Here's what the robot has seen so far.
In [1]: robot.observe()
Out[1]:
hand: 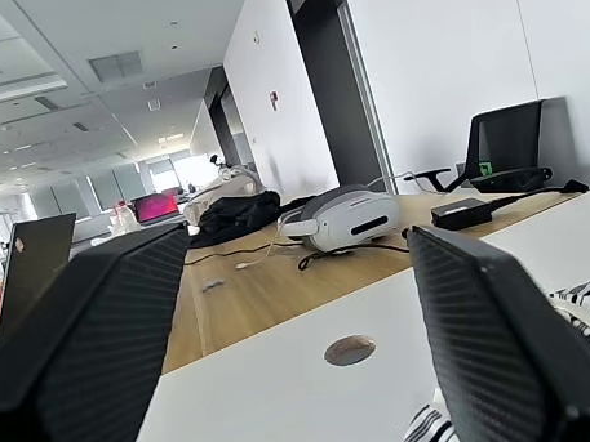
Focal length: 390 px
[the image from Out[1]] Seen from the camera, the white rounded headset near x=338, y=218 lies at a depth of 71.4 cm.
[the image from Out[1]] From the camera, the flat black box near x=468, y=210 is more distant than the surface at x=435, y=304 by 64.8 cm.
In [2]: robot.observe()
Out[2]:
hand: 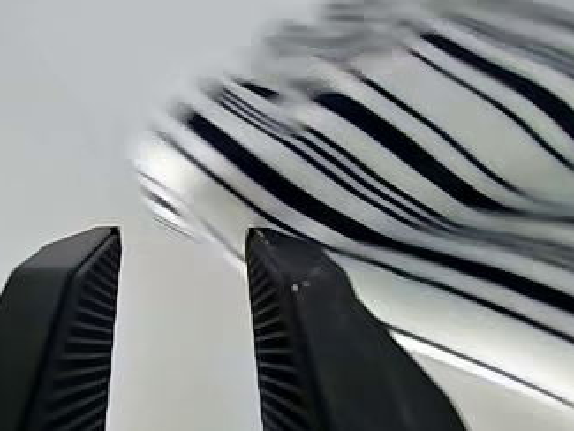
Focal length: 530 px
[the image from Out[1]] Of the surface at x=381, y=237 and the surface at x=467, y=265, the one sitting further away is the surface at x=381, y=237.
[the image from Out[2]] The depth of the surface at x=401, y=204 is 15.0 cm.
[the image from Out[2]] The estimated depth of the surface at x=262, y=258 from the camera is 8.0 cm.
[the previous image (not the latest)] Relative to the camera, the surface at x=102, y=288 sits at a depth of 6.5 cm.
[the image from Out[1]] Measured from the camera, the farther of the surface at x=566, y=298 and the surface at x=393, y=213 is the surface at x=393, y=213.
